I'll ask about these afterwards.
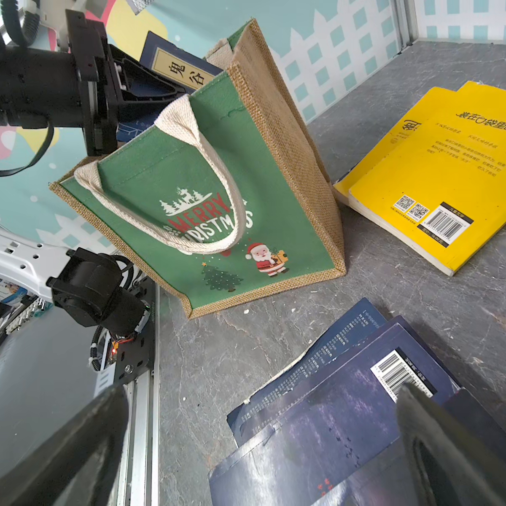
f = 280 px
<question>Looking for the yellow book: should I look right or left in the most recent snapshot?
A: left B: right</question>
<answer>B</answer>
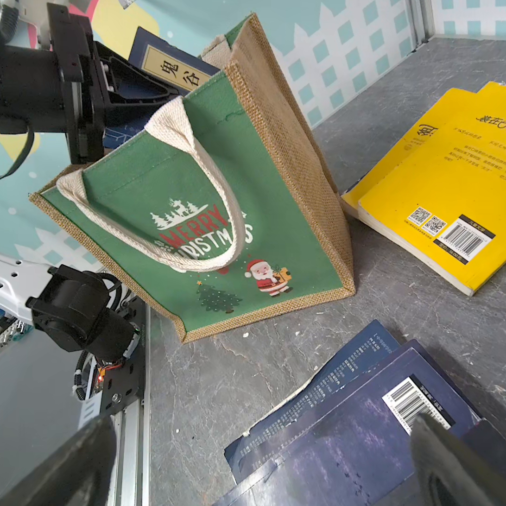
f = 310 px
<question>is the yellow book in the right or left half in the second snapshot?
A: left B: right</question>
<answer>B</answer>
